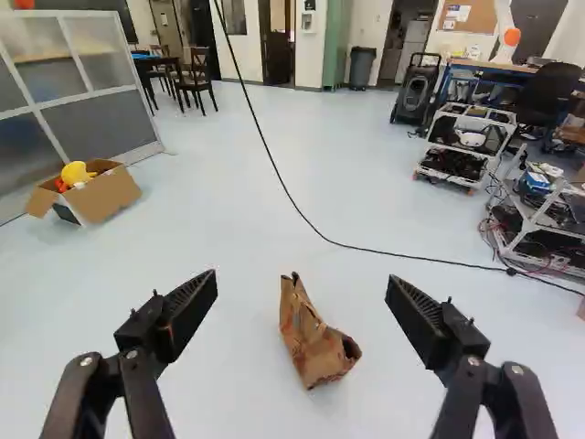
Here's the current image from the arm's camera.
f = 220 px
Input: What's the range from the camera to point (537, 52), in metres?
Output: ~3.951 m
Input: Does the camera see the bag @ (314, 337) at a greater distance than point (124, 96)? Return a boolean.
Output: false
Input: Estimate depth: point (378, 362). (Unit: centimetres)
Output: ~95.2 cm
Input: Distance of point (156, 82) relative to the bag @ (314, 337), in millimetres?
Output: ~8702 mm
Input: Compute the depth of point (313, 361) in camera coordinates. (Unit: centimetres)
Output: ~81.2 cm
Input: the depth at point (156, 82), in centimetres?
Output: ~653.1 cm
